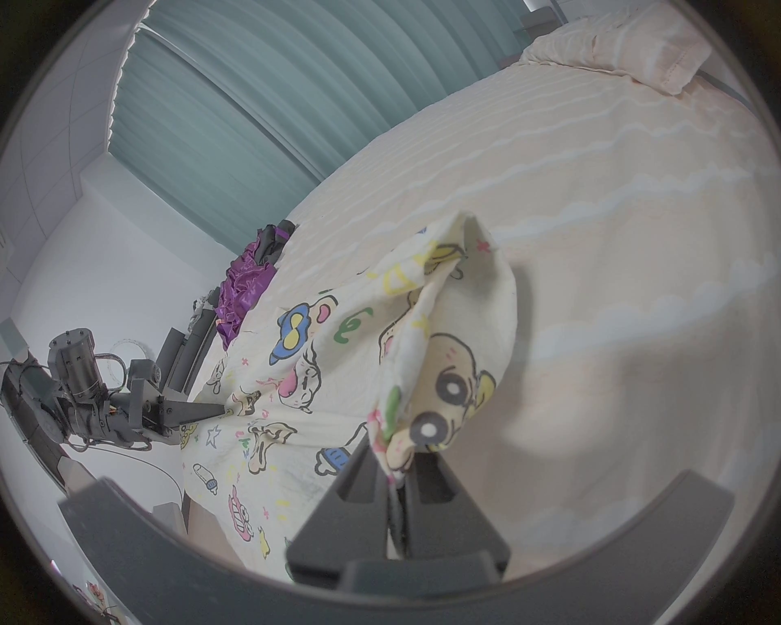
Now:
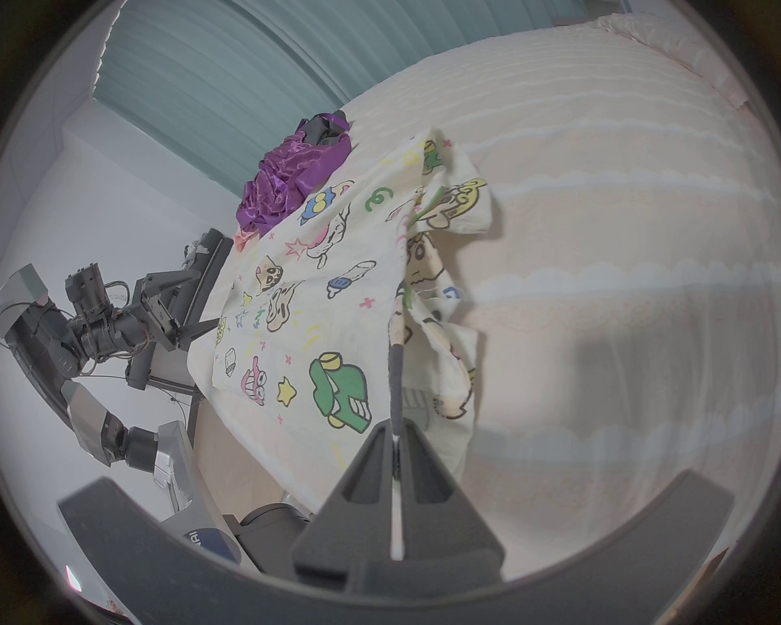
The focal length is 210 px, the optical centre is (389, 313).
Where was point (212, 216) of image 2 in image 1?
[217, 276]
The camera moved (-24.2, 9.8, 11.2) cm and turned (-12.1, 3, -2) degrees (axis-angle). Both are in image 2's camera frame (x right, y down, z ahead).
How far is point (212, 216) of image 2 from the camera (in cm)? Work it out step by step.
Match in image 1: (217, 276)
Lens distortion: too large to triangulate
Depth by eye ≈ 158.4 cm
